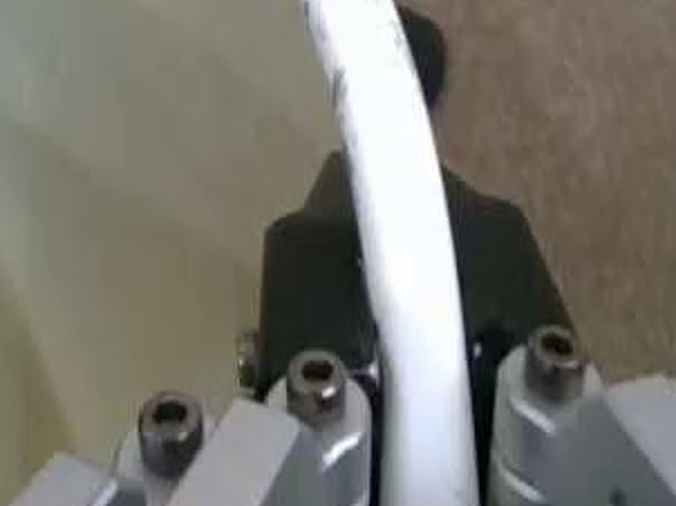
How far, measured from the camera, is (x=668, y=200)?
0.329 metres

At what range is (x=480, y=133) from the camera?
37.0 cm

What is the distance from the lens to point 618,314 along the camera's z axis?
1.074 feet

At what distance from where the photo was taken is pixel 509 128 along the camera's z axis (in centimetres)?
36.4

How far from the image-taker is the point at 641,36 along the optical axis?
0.349 m

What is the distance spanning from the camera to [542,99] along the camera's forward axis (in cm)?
36.0

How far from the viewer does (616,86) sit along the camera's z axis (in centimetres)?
34.8

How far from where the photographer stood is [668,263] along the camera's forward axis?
323 millimetres
